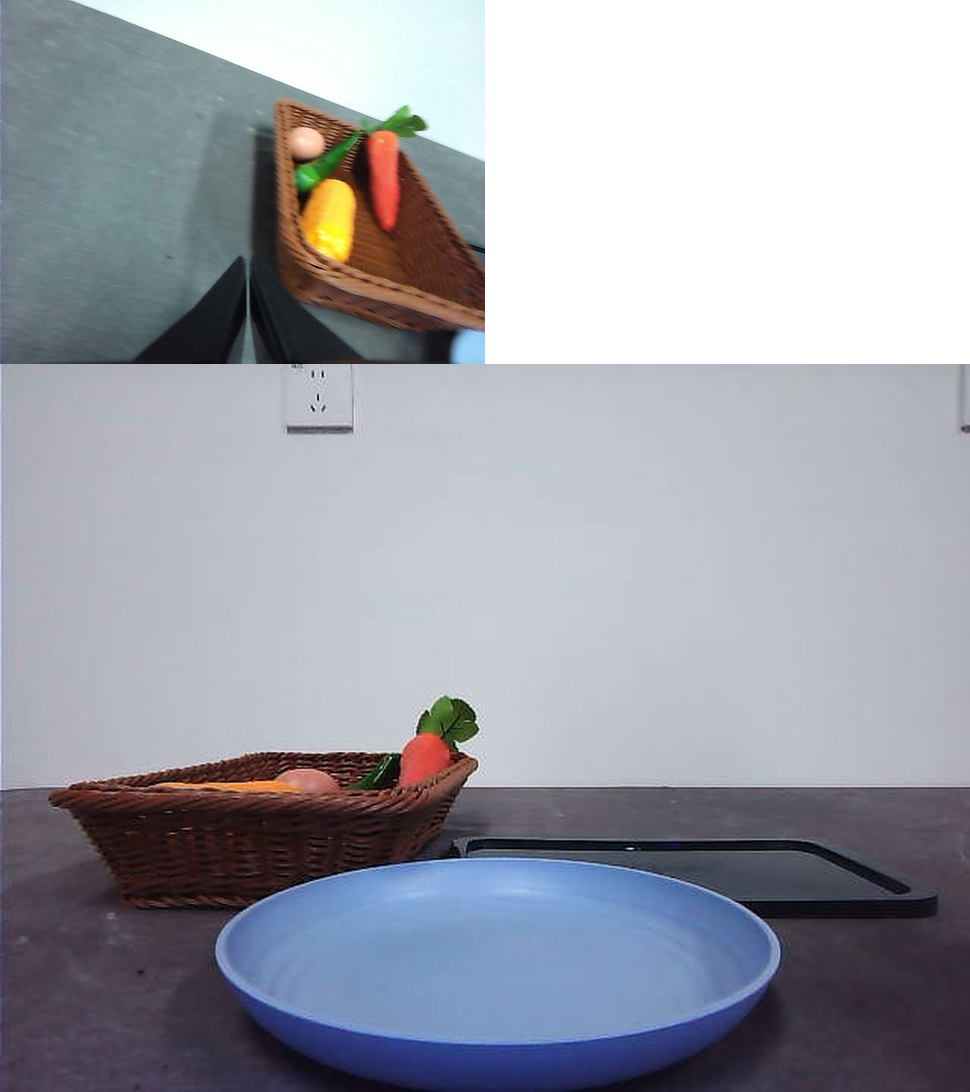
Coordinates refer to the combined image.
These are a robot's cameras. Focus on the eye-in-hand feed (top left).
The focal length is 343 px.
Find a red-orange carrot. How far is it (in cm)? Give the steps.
Pixel: (384, 177)
Endpoints: (369, 180), (398, 180)
Apparent size = 398 - 369 = 29 px
Real size ≈ 3.5 cm
Depth = focal length × real size / apparent size = 343 × 3.5 / 29 = 41.4 cm
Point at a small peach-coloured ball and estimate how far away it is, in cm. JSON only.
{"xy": [305, 141], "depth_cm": 43.1}
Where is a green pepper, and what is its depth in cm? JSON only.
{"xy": [325, 162], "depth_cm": 41.2}
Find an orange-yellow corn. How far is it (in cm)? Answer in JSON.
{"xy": [330, 218], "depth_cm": 28.2}
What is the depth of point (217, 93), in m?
0.559
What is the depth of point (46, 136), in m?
0.320
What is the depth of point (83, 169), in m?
0.305
